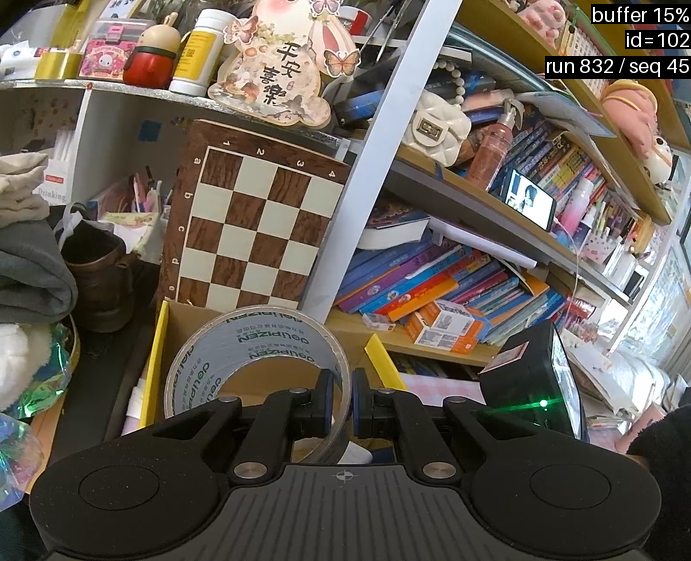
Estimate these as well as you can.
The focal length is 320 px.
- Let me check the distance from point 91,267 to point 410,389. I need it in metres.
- About 0.487 metres apart.
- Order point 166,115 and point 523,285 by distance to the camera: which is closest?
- Closer: point 166,115
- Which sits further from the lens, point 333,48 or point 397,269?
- Point 397,269.
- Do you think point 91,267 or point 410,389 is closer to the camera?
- Point 91,267 is nearer.
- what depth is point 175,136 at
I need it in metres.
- Maybe 0.523 metres.
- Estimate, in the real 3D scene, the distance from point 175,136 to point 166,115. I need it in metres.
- approx 0.055 metres
